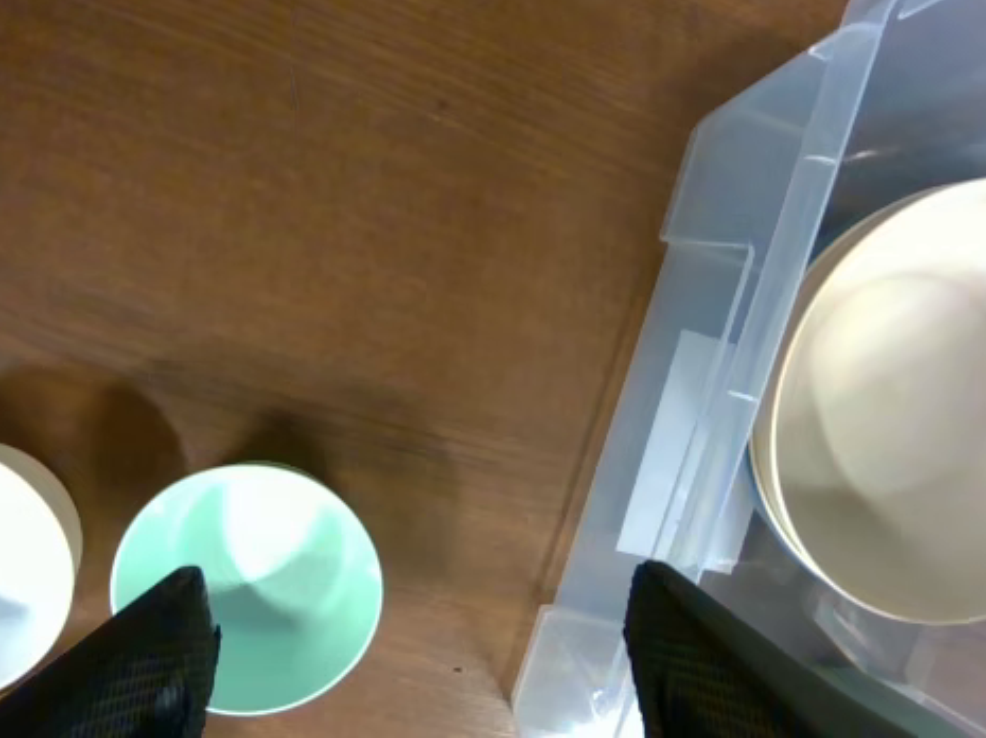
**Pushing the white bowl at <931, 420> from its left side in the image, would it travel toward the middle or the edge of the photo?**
the edge

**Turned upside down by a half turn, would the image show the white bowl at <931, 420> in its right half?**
no

